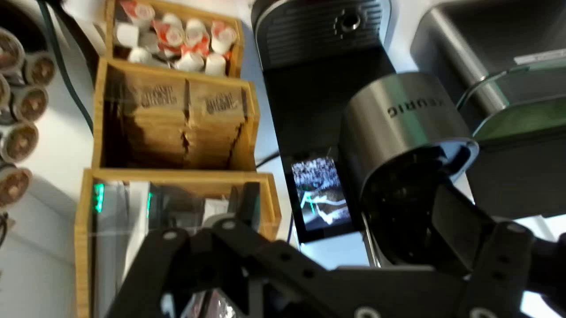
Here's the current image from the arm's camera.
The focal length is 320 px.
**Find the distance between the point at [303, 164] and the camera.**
429 mm.

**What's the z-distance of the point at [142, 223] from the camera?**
303 mm.

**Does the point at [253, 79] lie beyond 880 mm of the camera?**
No.

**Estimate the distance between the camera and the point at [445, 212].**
148 mm.

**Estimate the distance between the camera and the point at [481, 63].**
452 mm.

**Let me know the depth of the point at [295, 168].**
426 mm.

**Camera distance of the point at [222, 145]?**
409 mm.

